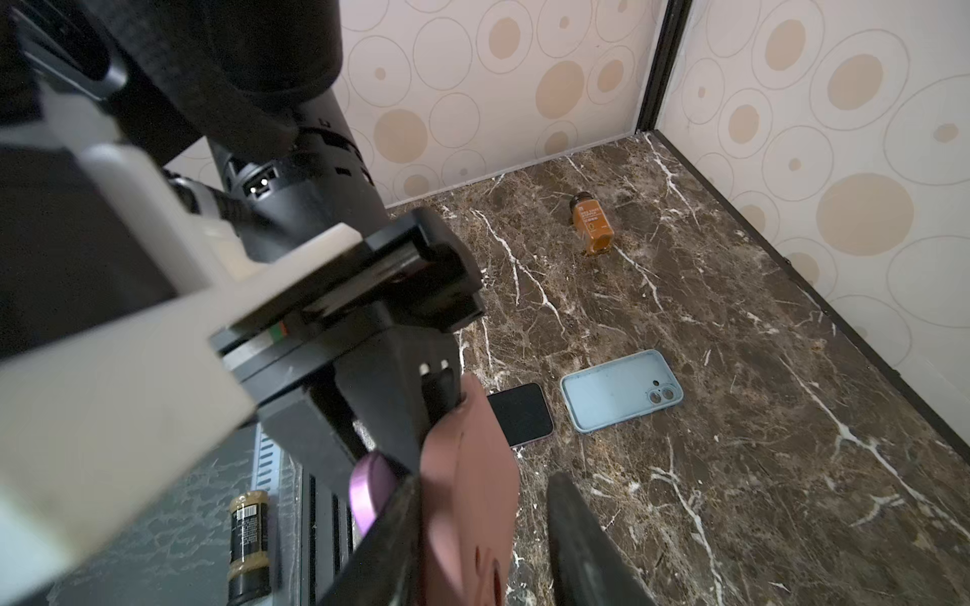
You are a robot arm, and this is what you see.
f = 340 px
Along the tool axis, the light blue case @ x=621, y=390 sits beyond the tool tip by 30 cm.
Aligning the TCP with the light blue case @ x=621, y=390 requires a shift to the right.
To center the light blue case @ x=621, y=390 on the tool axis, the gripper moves 19 cm right and 22 cm down.
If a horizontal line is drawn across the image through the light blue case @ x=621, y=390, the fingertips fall below it.
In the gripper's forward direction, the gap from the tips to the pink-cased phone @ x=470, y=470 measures 1 cm.
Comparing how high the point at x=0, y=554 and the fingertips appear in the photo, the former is lower.
